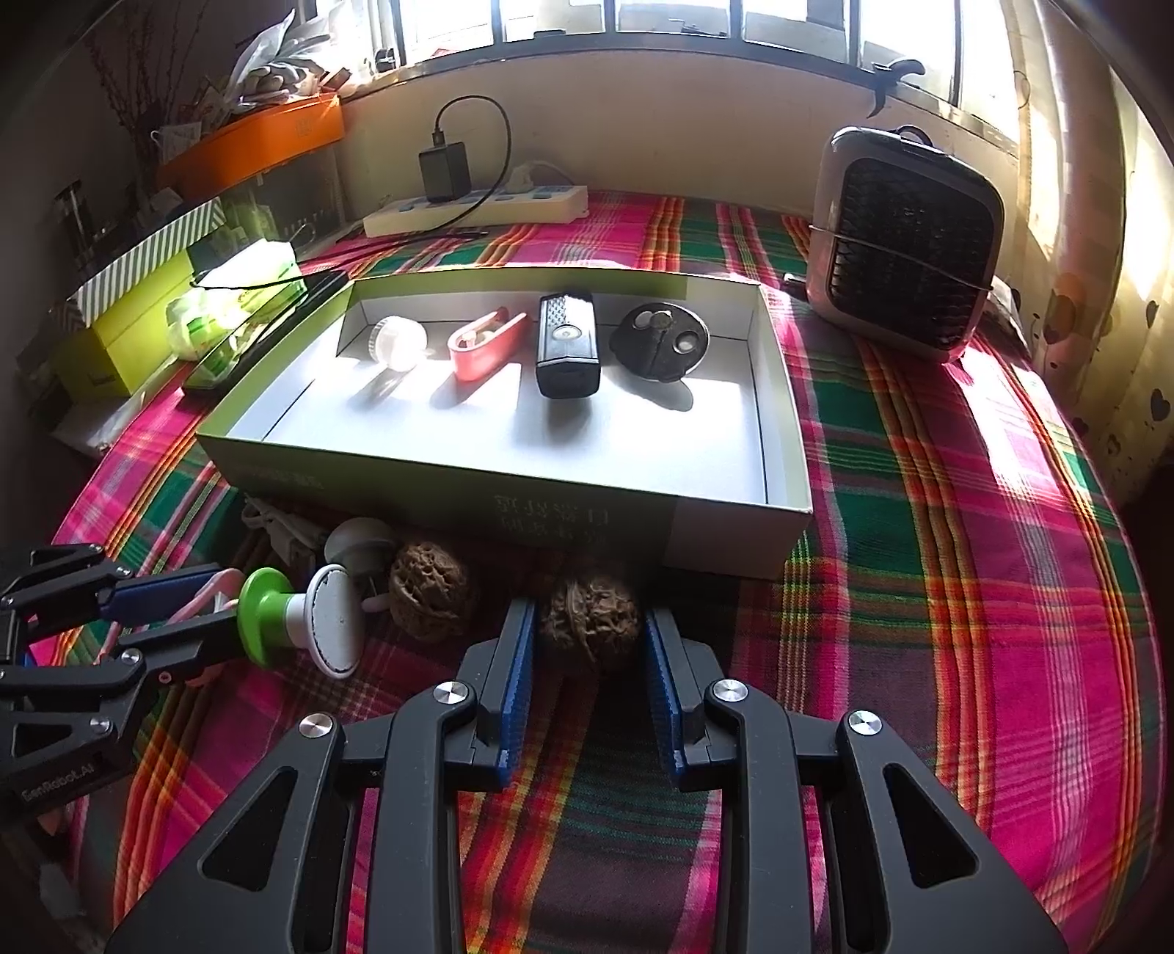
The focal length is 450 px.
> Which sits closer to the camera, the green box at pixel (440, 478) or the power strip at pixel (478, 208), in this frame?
the green box
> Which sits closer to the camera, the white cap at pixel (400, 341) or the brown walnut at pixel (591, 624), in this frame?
the brown walnut
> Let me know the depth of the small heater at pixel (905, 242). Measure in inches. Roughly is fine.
7 in
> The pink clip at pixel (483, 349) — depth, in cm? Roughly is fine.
20 cm
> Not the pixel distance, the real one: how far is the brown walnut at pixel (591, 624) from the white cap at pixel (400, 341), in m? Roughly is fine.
0.18 m
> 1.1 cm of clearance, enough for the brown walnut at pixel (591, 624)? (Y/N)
N
